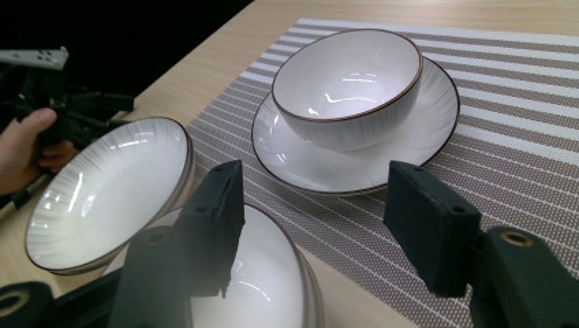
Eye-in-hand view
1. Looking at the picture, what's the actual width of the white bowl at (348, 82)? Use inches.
4.4
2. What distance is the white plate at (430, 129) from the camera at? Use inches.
9.7
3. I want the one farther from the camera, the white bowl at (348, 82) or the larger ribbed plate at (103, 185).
larger ribbed plate
